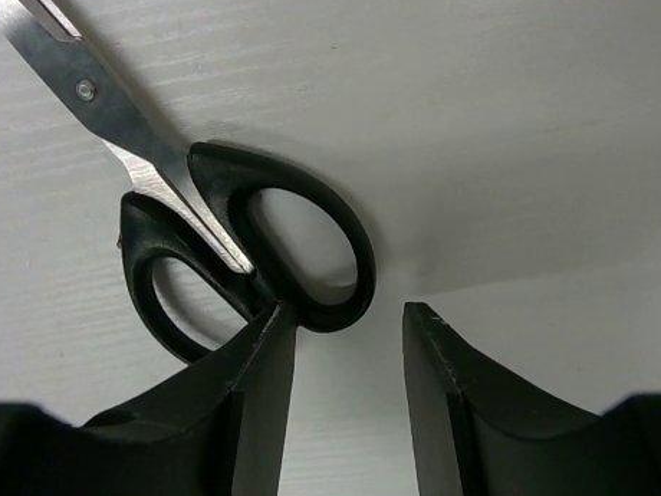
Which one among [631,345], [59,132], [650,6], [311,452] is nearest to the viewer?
[650,6]

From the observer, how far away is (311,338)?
0.164 meters

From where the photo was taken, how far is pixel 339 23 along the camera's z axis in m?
0.124

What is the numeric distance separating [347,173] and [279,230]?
2.4cm

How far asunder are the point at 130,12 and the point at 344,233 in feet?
0.236

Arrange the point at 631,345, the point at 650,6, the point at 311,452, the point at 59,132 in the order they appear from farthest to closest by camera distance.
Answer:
the point at 311,452 > the point at 631,345 > the point at 59,132 > the point at 650,6

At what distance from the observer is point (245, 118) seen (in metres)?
0.135

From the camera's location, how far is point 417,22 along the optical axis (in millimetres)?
122

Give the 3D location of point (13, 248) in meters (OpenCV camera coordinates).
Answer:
(-0.086, 0.000, 0.156)

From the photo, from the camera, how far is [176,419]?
7.3 centimetres

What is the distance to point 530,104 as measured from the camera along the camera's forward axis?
12.9cm

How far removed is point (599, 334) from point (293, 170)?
9.8 centimetres

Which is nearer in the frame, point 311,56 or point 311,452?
point 311,56

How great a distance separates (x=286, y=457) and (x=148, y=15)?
0.455 ft

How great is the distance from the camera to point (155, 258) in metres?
0.148

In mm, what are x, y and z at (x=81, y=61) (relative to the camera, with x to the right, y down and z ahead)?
(-57, -43, 129)

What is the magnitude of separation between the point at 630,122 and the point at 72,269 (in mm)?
149

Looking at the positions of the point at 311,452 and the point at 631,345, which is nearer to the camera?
the point at 631,345

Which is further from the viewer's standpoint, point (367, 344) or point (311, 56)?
point (367, 344)

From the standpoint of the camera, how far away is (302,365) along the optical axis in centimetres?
16.9

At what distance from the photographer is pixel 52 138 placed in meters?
0.140

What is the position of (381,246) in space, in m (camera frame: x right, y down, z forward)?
(0.013, 0.000, 0.149)

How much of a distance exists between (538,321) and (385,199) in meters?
0.057
